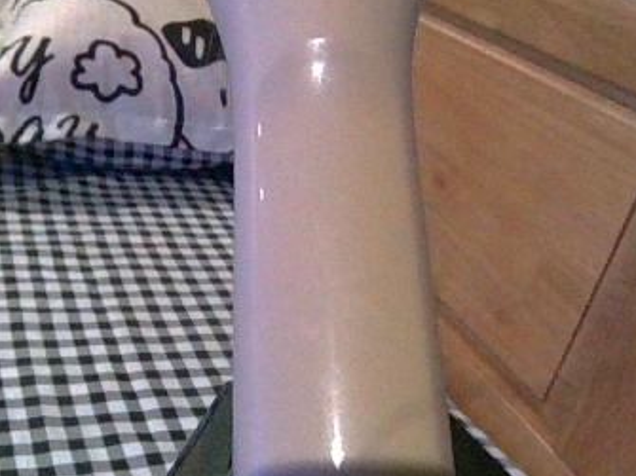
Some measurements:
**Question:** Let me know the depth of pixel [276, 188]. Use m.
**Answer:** 0.087

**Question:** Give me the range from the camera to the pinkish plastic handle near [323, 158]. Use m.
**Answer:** 0.087

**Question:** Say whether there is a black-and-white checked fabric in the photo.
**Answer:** Yes, there is.

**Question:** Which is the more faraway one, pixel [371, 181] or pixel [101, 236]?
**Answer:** pixel [101, 236]

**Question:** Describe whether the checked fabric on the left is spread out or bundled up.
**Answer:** The checked fabric is spread out flat.

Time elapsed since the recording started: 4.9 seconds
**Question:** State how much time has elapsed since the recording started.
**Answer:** 4.9 seconds have elapsed since the recording started.

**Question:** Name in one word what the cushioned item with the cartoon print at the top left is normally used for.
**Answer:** Sleeping

